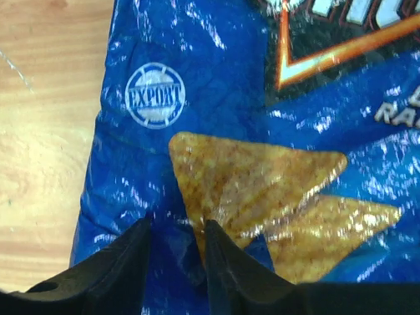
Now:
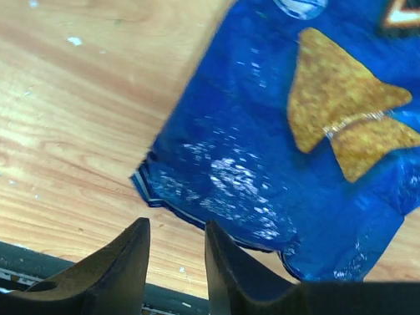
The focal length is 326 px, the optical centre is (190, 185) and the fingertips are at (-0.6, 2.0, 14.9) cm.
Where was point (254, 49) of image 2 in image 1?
[121, 179]
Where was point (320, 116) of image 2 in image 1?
[241, 217]
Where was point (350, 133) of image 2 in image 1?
[290, 228]
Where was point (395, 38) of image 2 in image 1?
[299, 95]
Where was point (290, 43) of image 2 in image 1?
[162, 157]
